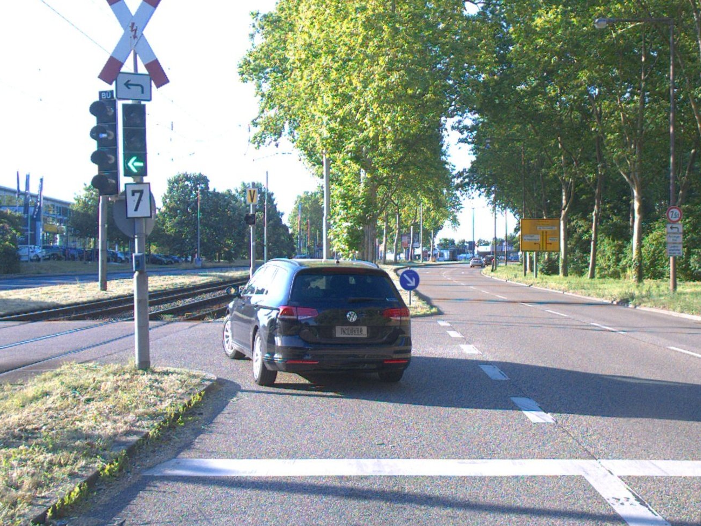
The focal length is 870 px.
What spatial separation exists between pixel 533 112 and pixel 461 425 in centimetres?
5182

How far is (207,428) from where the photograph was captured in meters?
7.87

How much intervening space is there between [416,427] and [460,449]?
0.85 meters

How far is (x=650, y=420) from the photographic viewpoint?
833cm

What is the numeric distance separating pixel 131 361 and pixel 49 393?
150 inches

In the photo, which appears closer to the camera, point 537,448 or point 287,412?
point 537,448

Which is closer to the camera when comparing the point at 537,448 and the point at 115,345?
the point at 537,448

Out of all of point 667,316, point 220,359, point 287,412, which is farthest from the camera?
point 667,316

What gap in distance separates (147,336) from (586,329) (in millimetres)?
9728

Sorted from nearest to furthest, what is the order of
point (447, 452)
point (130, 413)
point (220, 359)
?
point (447, 452) < point (130, 413) < point (220, 359)

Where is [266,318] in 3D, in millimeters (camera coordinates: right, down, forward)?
(-896, 570, 9427)

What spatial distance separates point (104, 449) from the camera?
6.51 metres

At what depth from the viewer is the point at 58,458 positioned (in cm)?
612

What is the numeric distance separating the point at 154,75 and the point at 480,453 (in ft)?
19.7

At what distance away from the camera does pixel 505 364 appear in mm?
12635

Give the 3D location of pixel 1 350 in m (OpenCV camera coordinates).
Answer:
(-5.69, 1.35, 14.56)

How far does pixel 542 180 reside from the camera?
77.5m

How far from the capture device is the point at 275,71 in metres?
56.7

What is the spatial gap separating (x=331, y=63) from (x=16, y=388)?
23.2 metres

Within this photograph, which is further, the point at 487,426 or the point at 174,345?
the point at 174,345

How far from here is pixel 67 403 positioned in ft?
27.5

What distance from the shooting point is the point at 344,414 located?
8816 mm

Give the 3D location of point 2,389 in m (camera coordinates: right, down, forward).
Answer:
(-3.87, 1.34, 9.95)
